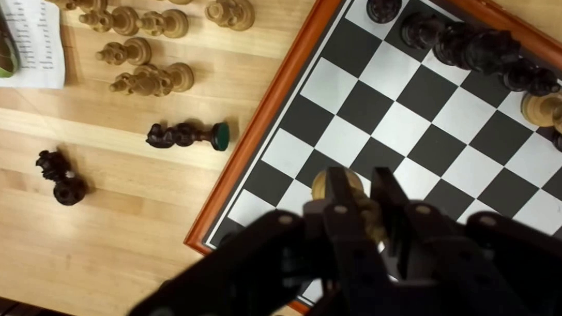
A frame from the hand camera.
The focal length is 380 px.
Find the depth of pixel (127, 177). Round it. 45 cm.
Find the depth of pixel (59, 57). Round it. 41 cm.
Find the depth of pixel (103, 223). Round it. 48 cm.
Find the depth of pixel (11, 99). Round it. 45 cm.
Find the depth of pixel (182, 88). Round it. 39 cm.
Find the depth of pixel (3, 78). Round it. 44 cm.
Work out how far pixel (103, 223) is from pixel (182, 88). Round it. 21 cm.
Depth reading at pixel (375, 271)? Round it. 9 cm.
